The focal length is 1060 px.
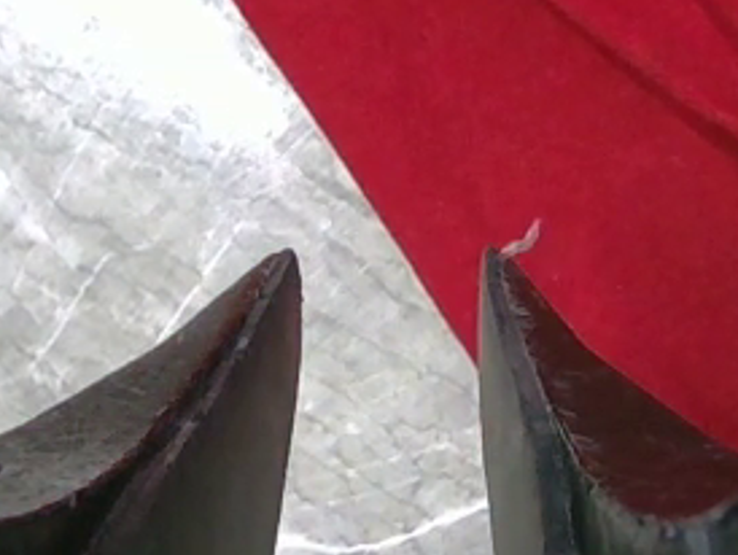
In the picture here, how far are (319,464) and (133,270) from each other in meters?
0.06

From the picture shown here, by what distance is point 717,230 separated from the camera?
21.9cm

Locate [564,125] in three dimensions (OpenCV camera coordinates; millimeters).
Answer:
(42, -33, 223)

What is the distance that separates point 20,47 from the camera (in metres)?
0.26

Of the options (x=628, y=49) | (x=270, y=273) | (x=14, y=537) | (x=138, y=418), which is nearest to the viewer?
(x=14, y=537)

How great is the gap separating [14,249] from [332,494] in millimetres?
98

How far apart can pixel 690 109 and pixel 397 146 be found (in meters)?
0.06

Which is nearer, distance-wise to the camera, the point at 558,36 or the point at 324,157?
the point at 558,36

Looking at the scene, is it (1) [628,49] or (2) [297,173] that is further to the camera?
(2) [297,173]

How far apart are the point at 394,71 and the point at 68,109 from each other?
82 millimetres

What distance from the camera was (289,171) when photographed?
24.4 centimetres

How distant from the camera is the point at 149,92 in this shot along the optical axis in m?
0.25

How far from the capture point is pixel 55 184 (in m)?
0.26

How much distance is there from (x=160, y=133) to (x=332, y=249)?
4.9 cm

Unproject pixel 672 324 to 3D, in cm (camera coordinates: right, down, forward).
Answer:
(6.5, 1.0, 22.5)

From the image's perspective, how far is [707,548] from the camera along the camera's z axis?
0.04 m

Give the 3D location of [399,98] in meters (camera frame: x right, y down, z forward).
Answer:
(0.007, -0.039, 0.230)

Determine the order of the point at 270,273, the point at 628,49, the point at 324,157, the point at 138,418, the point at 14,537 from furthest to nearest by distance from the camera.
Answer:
the point at 324,157 > the point at 628,49 > the point at 270,273 > the point at 138,418 > the point at 14,537

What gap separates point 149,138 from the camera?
0.25 metres

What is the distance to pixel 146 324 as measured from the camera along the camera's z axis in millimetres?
261

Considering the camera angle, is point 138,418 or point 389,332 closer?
point 138,418

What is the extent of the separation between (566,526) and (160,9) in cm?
20.5

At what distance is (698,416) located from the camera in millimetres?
228
